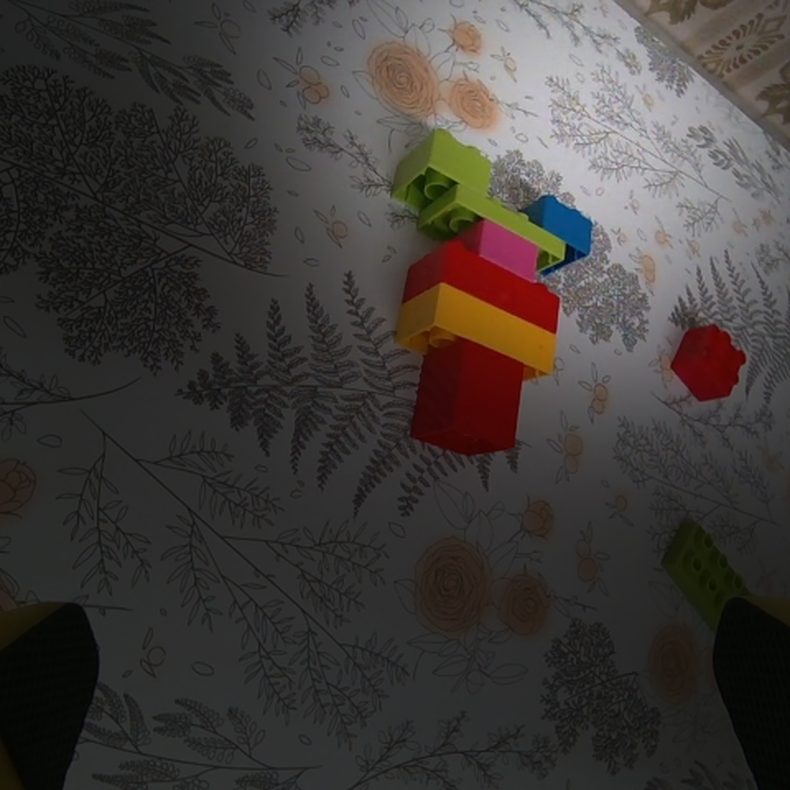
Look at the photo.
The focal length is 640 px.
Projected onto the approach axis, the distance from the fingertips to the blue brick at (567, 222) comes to 9.4 inches.
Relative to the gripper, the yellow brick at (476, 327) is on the right.
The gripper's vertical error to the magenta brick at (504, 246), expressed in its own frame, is 0.3 inches up.
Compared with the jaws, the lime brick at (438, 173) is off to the right.
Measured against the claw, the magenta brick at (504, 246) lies right.
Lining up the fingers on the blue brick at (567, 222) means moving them 3.2 inches right and 0.5 inches up.
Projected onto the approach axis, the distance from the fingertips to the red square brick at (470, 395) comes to 6.4 inches.
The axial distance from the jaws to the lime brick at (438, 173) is 8.6 inches.
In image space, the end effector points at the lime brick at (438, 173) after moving up.
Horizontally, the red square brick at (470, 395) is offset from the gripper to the right.
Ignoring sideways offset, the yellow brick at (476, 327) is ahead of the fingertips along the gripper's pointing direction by 7.1 inches.
